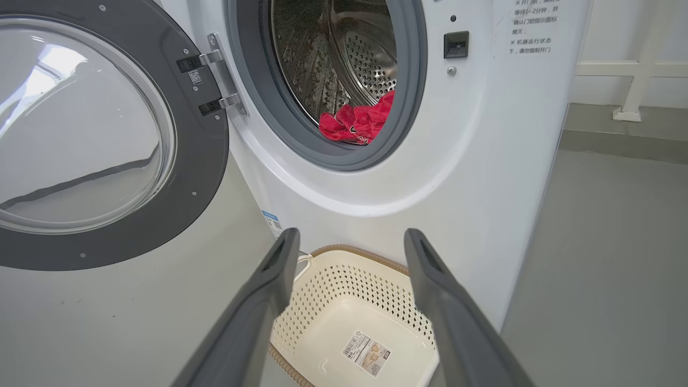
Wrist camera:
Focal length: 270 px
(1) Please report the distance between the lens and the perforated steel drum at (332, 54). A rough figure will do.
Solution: Approx. 75cm.
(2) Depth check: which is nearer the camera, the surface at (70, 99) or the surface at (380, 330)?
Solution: The surface at (70, 99).
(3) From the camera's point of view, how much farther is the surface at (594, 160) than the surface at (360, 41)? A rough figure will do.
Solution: Approx. 15cm.
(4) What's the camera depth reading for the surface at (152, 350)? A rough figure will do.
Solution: Approx. 62cm.
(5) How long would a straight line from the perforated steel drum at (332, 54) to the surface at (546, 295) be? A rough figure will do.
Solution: Approx. 80cm.
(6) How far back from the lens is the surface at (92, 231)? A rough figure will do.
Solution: Approx. 44cm.
